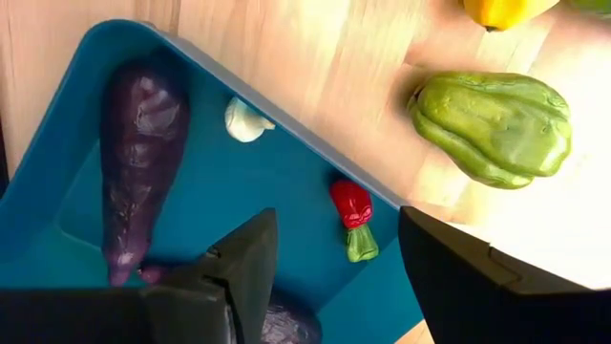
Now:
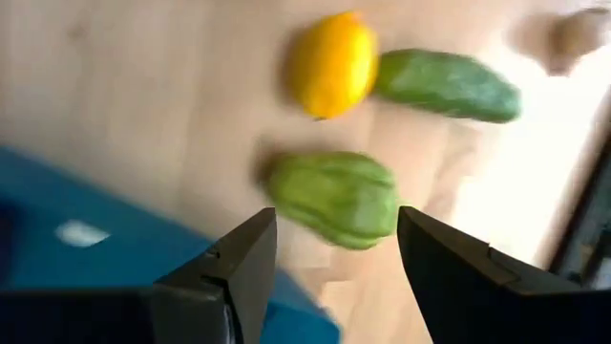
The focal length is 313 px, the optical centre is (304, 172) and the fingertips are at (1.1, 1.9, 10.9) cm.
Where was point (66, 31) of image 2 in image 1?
out of view
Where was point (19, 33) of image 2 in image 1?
out of view
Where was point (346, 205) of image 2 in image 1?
[506, 134]
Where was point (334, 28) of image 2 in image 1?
out of view
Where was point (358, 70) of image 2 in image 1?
out of view
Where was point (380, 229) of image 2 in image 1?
[542, 167]
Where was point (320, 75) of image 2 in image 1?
out of view
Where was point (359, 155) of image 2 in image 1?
[530, 78]
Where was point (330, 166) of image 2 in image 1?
[495, 88]
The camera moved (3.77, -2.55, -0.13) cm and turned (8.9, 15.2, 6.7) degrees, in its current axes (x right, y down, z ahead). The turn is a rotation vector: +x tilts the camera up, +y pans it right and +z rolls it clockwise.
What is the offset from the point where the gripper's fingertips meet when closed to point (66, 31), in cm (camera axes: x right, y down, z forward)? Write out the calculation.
Same point in image 1: out of view, so can't triangulate
Depth by eye ≈ 16.8 cm
Right of the camera ≈ -13.0 cm
Down from the camera ≈ -7.7 cm
From the fingertips = (right, down, depth) - fingertips = (-13.0, -7.7, 16.8) - (1.1, 1.9, 10.9) = (-14.1, -9.6, 5.9) cm
Would closing now pinch that exact spot? no
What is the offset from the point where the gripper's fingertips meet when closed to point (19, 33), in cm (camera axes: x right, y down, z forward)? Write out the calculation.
Same point in image 1: out of view, so can't triangulate
Depth by eye ≈ 16.1 cm
Right of the camera ≈ -14.9 cm
Down from the camera ≈ -7.2 cm
From the fingertips = (right, down, depth) - fingertips = (-14.9, -7.2, 16.1) - (1.1, 1.9, 10.9) = (-16.0, -9.1, 5.2) cm
Would closing now pinch that exact spot? no
